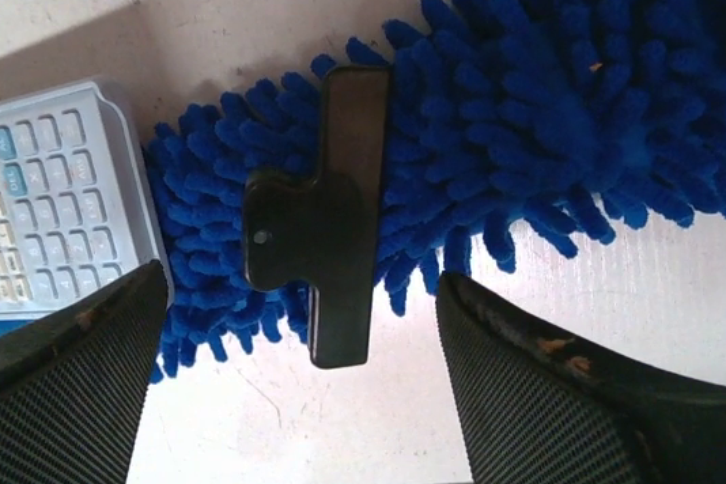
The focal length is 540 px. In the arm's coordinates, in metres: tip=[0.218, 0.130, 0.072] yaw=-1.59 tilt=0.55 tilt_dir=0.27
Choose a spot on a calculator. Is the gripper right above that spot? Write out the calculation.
Calculator: pixel (14, 207)
Where the gripper would land: (313, 251)
Gap right in the picture ≈ -0.110 m
Gap up in the picture ≈ 0.004 m
Picture right, in the arm's axes = (cos(yaw), sin(yaw)) = (cos(-1.59), sin(-1.59)) = (-0.019, -1.000)
Picture up, in the arm's axes = (-sin(yaw), cos(yaw)) = (1.000, -0.019)
Move = gap right * picture right + gap up * picture up = -0.110 * (-0.019, -1.000) + 0.004 * (1.000, -0.019) = (0.006, 0.110) m
Target = tip + move = (0.218, 0.130) + (0.006, 0.110) = (0.224, 0.240) m
Length of the move = sqrt(0.006^2 + 0.110^2) = 0.110 m
Lined up (within 0.02 m)? 0.110 >= 0.02, so no
